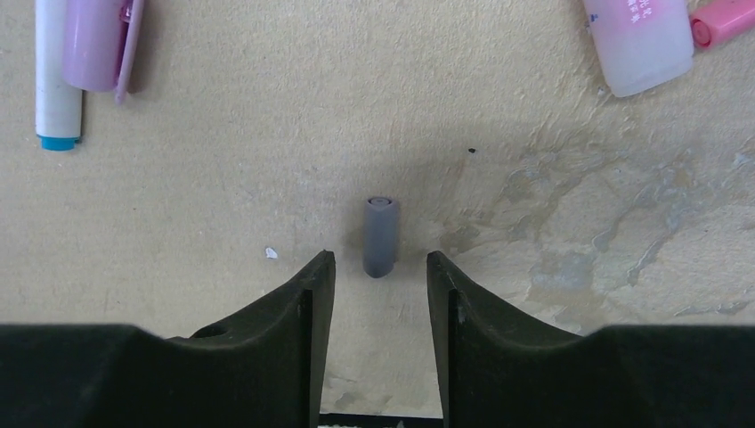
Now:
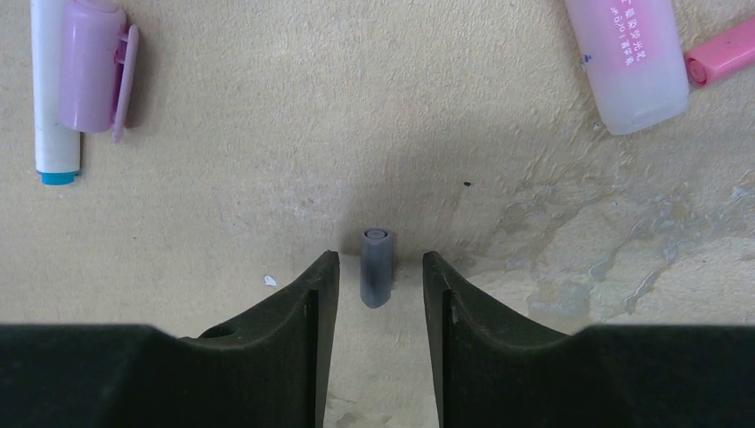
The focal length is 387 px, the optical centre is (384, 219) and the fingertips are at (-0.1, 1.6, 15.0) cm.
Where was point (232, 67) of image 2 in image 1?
[238, 29]
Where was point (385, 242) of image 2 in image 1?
[389, 210]
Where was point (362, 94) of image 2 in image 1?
[368, 57]
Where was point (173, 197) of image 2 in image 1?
[175, 166]
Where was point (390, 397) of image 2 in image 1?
[391, 375]
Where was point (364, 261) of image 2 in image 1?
[367, 229]
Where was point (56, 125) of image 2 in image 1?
[58, 87]
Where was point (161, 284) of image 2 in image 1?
[160, 258]
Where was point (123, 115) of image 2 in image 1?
[126, 78]
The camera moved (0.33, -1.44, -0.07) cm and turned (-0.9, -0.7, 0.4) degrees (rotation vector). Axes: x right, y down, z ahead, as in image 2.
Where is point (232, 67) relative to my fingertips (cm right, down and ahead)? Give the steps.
Same point in image 1: (238, 29)
Lens distortion: small
Without the rotation = (238, 29) rotated by (0.9, 0.7, -0.4) degrees = (241, 23)
Disparity in y = 23 − 67 = -44 px
Pixels from centre = 23 − 219 = -196 px
Depth = (focal length × move down − pixels from centre × move ahead) / disparity = (387 × (-1.44) − (-196) × (-0.07)) / (-44) = (-557.28 − 13.72) / (-44) = -571 / (-44) = 13.0 cm
Right of the camera = (x − centre x) × depth / focal length = (232 − 384) × 13.0 / 387 = -5.1 cm
Down from the camera = (y − centre y) × depth / focal length = (67 − 219) × 13.0 / 387 = -5.1 cm
From the fingertips = (right, down, depth) − fingertips = (-5.1, -5.1, 13.0) − (-0.1, 1.6, 15.0) = (-5.0, -6.7, -2.0) cm
Would the fingertips close on that exact spot? no
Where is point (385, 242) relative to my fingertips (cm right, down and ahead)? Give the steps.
Same point in image 1: (389, 210)
Lens distortion: small
Without the rotation = (389, 210) rotated by (0.9, 0.7, -0.4) degrees = (394, 204)
Disparity in y = 204 − 242 = -38 px
Pixels from centre = 204 − 219 = -15 px
Depth = (focal length × move down − pixels from centre × move ahead) / disparity = (387 × (-1.44) − (-15) × (-0.07)) / (-38) = (-557.28 − 1.05) / (-38) = -558.33 / (-38) = 14.7 cm
Right of the camera = (x − centre x) × depth / focal length = (385 − 384) × 14.7 / 387 = 0.0 cm
Down from the camera = (y − centre y) × depth / focal length = (242 − 219) × 14.7 / 387 = 0.9 cm
From the fingertips = (right, down, depth) − fingertips = (0.0, 0.9, 14.7) − (-0.1, 1.6, 15.0) = (0.1, -0.7, -0.3) cm
Would the fingertips close on that exact spot? yes
